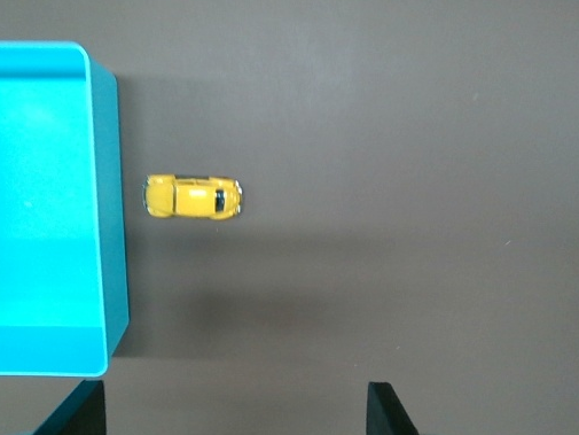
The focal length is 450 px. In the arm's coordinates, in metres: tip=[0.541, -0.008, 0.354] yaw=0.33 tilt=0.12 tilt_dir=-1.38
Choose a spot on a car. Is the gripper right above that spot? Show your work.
Car: at (194, 196)
Spot straight below the gripper: (262, 214)
Gap right in the image ≈ -0.072 m
Gap up in the image ≈ 0.027 m
Image right, in the arm's axes = (cos(yaw), sin(yaw)) = (cos(0.33), sin(0.33)) = (0.946, 0.324)
Image up, in the arm's axes = (-sin(yaw), cos(yaw)) = (-0.324, 0.946)
Move = gap right * image right + gap up * image up = -0.072 * (0.946, 0.324) + 0.027 * (-0.324, 0.946) = (-0.077, 0.002) m
New position = tip + move = (0.541, -0.008) + (-0.077, 0.002) = (0.464, -0.006) m
Distance to move = sqrt((-0.077)^2 + 0.002^2) = 0.077 m
Lined up (within 0.02 m)? 0.077 >= 0.02, so no
